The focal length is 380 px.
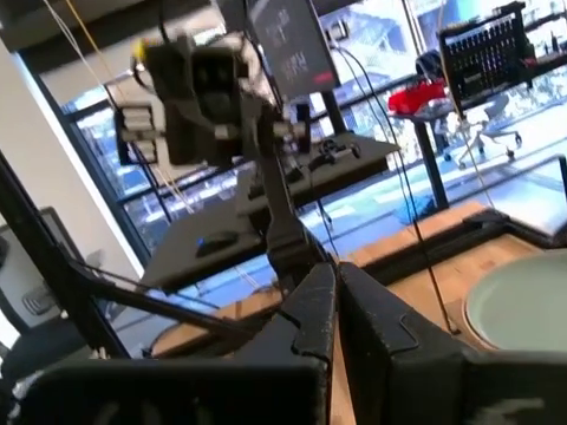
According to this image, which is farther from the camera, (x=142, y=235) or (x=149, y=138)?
(x=142, y=235)

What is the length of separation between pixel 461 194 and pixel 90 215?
2.958 m

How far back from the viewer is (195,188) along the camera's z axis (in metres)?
3.205

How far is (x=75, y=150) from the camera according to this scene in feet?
10.665

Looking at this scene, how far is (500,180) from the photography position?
278.7cm

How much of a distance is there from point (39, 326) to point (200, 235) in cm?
152.9

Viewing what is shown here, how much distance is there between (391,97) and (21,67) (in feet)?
9.023

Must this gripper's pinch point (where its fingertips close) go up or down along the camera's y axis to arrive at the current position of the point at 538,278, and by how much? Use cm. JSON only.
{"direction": "down", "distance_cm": 6.0}

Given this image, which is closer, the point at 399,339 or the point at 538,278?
the point at 399,339

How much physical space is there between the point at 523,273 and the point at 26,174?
11.424 feet

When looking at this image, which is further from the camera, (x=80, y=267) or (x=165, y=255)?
(x=165, y=255)

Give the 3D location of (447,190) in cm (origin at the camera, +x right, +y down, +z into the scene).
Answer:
(130.4, -17.4, 300.9)

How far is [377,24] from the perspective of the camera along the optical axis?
328.4cm

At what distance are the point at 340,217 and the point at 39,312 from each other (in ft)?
7.306

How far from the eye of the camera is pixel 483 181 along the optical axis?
2904 mm

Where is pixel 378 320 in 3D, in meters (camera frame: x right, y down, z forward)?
(0.018, 0.020, 0.070)

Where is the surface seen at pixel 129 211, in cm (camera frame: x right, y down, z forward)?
(-136.9, -0.5, 346.7)

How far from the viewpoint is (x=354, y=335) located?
8.0cm

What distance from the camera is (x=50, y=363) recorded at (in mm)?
1844

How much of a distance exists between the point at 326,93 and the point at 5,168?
1.015 meters

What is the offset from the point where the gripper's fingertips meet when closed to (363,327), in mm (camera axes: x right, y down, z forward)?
(1, 4, -35)

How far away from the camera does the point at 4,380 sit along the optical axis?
2.237 ft

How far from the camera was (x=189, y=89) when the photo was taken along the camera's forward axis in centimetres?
37.7

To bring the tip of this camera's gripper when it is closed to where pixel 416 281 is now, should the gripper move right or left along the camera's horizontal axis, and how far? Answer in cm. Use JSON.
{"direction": "right", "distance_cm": 21.1}

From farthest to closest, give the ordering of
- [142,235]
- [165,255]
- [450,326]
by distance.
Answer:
[142,235]
[165,255]
[450,326]

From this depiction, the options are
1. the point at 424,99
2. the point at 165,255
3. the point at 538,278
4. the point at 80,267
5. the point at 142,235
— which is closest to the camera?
the point at 538,278

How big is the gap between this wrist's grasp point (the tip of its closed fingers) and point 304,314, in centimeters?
3.7
